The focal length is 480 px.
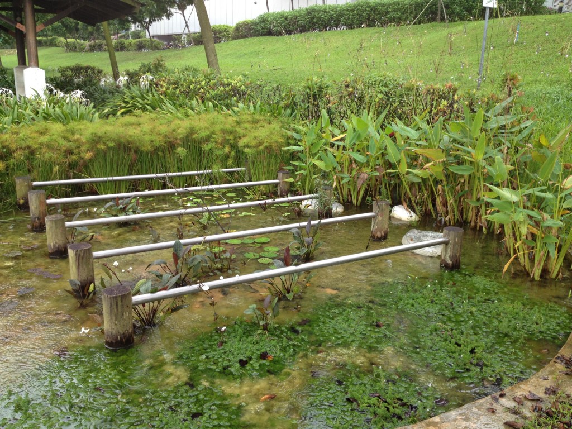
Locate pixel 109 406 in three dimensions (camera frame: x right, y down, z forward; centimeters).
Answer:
(-71, 78, 195)

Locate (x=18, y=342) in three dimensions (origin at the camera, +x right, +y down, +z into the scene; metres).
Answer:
(-1.35, 0.65, 2.43)

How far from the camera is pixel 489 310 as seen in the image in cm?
284

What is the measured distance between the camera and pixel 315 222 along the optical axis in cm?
366

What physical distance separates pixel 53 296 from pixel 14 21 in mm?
10058

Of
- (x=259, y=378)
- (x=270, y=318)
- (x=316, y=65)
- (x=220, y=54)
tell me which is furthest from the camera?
(x=220, y=54)

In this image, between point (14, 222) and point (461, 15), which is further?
point (461, 15)

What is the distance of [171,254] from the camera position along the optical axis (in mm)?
3643

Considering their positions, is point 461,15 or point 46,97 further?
point 461,15

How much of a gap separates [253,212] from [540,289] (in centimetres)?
264

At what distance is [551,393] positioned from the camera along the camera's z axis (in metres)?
1.86

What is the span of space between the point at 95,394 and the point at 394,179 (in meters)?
3.40

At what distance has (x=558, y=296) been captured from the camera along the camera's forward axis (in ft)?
9.98

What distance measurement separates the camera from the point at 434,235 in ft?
12.7

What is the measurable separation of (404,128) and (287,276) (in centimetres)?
185

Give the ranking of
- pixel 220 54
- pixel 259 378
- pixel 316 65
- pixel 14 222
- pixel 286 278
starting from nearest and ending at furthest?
pixel 259 378
pixel 286 278
pixel 14 222
pixel 316 65
pixel 220 54

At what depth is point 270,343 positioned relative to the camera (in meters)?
2.44

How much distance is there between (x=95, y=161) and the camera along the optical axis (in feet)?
16.4

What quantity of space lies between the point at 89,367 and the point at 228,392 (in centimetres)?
68

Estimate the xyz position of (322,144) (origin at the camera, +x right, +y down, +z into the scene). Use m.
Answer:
(0.36, -0.69, 4.75)

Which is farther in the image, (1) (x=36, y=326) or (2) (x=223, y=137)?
(2) (x=223, y=137)

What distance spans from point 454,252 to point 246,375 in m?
1.82

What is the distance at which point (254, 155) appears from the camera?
17.5 ft
